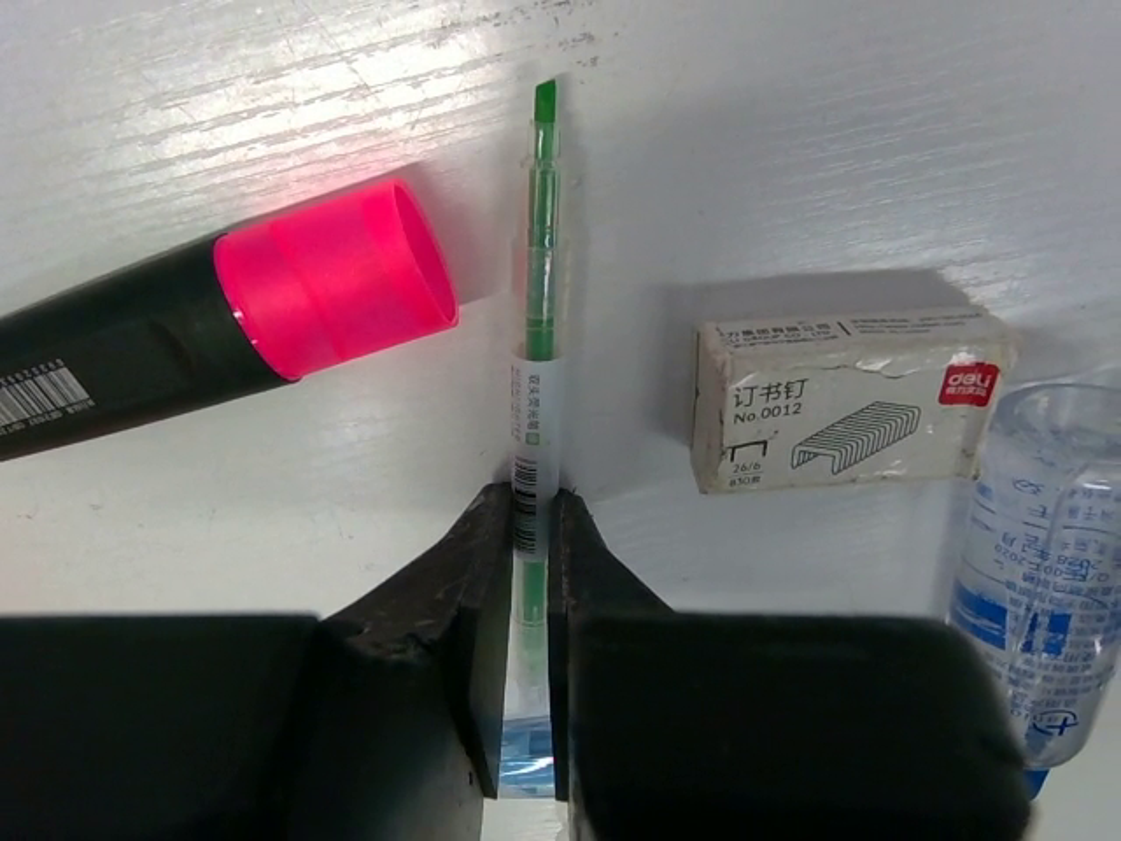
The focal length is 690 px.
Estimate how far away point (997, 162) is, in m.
0.113
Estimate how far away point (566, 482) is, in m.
0.148
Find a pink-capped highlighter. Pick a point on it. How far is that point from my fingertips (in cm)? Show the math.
Where the fingertips would meet: at (532, 504), depth: about 14.9 cm
Pink-capped highlighter: at (333, 281), depth: about 10.8 cm
Forward = object depth - fingertip depth = 10.8 - 14.9 = -4.1 cm
Right of the fingertips: about -3.0 cm
Down from the fingertips: about -4.0 cm
Distance = sqrt(forward^2 + right^2 + down^2) = sqrt((-4.1)^2 + (-3.0)^2 + (-4.0)^2) = 6.5 cm
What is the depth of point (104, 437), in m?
0.142
